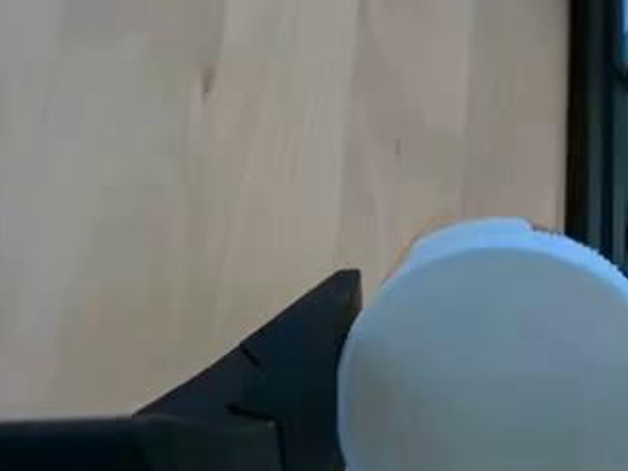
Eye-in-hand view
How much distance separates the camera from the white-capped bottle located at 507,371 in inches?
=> approximately 3 inches
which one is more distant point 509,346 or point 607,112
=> point 607,112
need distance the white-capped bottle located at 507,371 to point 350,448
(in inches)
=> approximately 1 inch
